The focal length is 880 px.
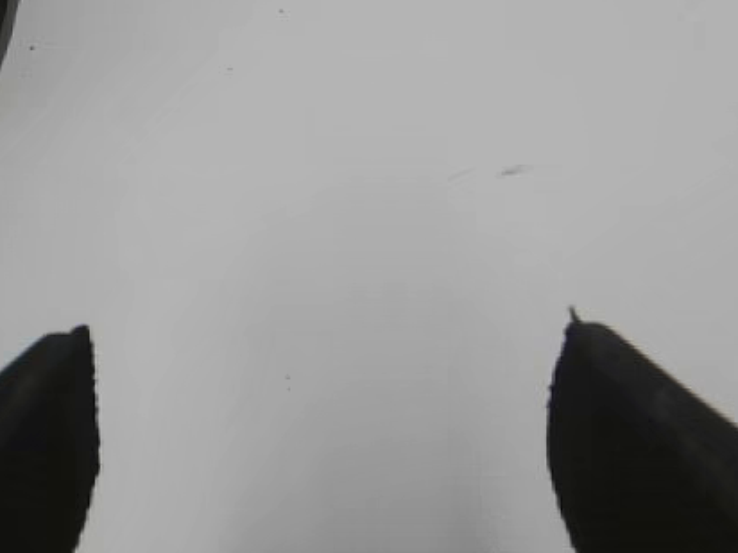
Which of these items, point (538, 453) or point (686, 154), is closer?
point (538, 453)

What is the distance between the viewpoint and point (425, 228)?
14.82 inches

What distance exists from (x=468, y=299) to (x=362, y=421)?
0.222ft

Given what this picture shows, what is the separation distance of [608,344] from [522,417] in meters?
0.230

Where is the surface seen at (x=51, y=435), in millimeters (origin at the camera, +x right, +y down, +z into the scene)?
(-36, 18, 101)

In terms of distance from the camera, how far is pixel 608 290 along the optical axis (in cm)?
36.5

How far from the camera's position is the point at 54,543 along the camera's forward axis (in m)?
0.105

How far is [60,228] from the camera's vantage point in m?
0.369

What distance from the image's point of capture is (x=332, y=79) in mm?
417

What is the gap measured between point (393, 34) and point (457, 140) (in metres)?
0.072

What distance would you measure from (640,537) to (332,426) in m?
0.239

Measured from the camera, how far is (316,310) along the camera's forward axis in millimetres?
355

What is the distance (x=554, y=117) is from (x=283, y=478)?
20.8cm

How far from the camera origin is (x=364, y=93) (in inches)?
16.26

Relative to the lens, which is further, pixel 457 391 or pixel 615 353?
pixel 457 391

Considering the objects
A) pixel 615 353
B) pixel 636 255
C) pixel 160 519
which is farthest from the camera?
pixel 636 255

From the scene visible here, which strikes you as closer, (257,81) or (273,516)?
(273,516)

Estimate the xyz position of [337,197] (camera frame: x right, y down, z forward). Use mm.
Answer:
(-14, -35, 383)

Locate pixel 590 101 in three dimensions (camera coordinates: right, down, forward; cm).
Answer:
(10.5, -8.3, 41.6)

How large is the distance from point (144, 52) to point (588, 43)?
0.719 feet

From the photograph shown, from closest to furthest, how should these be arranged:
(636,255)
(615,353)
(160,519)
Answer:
(615,353)
(160,519)
(636,255)

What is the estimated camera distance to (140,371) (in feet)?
1.111

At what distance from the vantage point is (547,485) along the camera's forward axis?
323 millimetres
